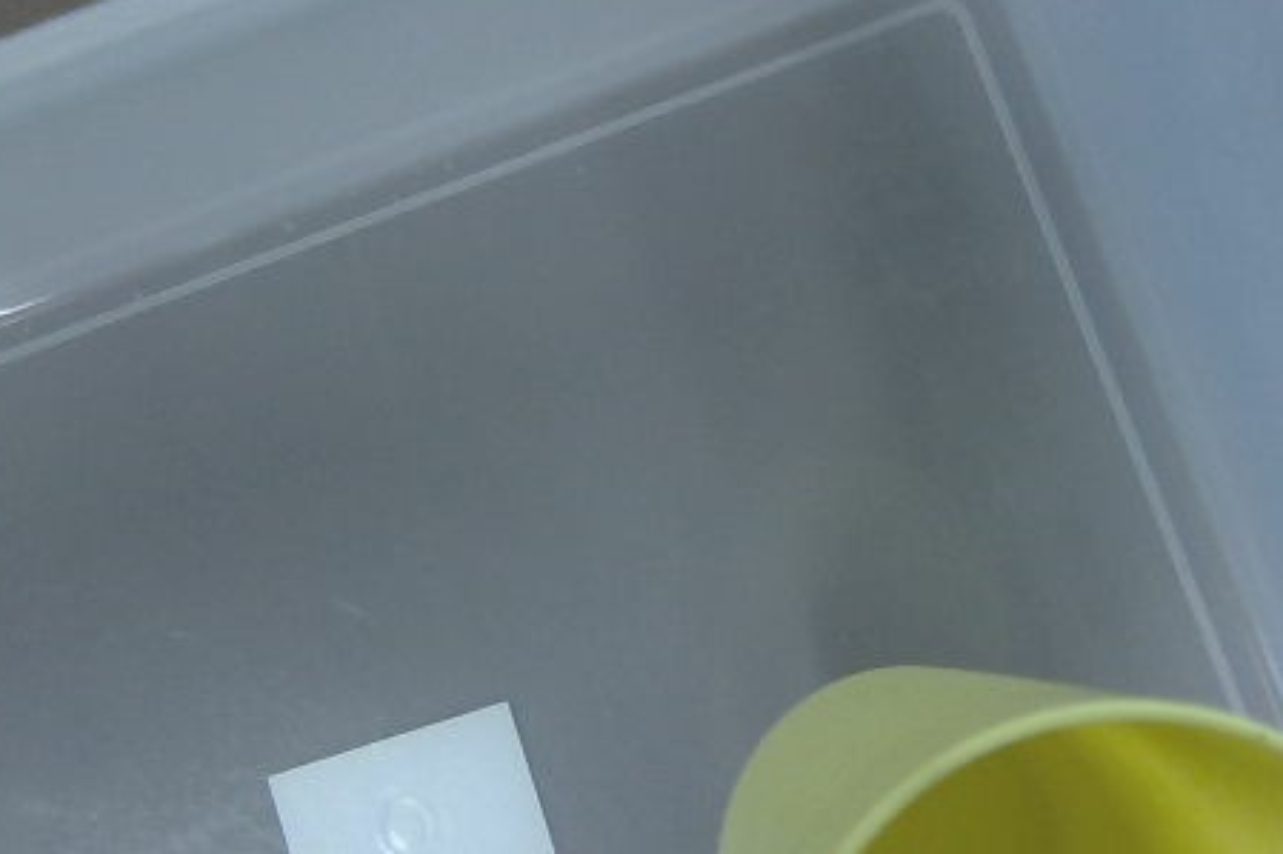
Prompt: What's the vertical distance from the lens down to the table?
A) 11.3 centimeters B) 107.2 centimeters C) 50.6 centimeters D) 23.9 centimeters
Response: D) 23.9 centimeters

